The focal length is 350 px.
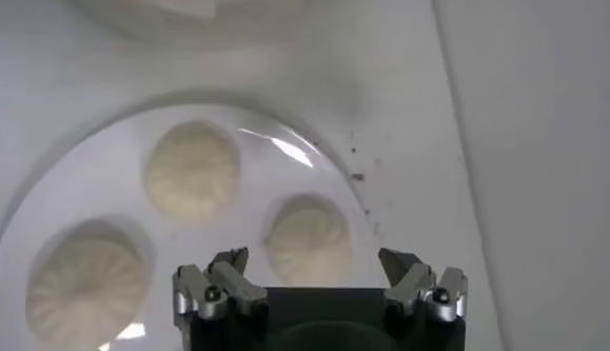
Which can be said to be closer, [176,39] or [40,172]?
[40,172]

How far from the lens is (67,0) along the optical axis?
0.305 meters

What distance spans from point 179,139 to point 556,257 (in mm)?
381

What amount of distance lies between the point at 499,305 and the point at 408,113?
247 millimetres

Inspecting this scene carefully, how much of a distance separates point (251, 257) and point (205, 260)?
0.136 feet

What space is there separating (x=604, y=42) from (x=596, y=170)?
10.6cm

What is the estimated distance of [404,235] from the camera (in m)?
0.381

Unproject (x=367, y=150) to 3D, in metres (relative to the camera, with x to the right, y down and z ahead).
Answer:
(0.068, -0.028, 0.380)

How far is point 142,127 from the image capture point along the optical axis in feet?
0.956

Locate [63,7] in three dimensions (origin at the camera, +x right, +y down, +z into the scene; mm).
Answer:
(-217, -151, 303)

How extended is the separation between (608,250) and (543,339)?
12.9cm

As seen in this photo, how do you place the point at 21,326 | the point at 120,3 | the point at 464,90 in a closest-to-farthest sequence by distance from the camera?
the point at 21,326, the point at 120,3, the point at 464,90

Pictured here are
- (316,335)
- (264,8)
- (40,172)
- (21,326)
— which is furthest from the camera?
(264,8)

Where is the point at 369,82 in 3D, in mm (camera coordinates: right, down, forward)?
(73, -105, 391)

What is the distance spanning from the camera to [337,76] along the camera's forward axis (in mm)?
380

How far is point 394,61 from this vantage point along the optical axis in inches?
15.96

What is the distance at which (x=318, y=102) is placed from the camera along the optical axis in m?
0.369

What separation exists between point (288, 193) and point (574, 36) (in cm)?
29.3

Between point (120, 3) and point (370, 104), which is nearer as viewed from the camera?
point (120, 3)

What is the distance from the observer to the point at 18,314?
0.250 metres

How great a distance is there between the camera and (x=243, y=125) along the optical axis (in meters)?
0.320

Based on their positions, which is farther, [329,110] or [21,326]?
[329,110]

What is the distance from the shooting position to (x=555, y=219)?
34.1cm
